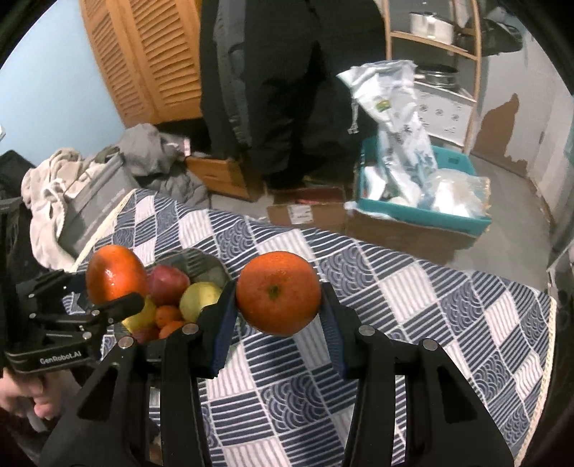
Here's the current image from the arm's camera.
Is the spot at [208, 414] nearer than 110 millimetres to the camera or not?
No
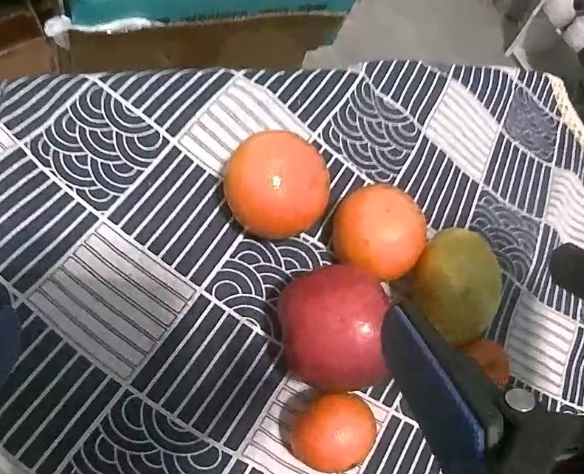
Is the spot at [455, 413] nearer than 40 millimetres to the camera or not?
No
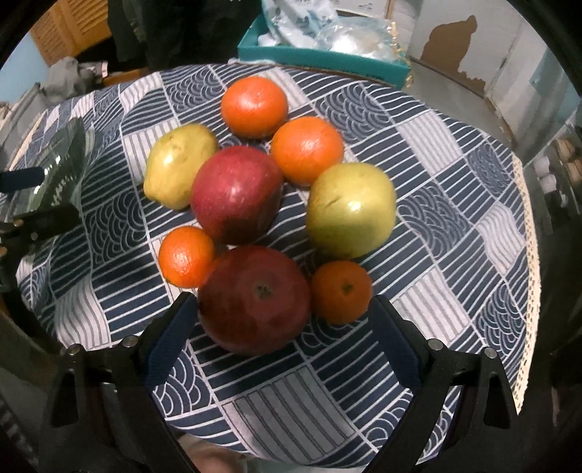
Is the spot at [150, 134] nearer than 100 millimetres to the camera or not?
No
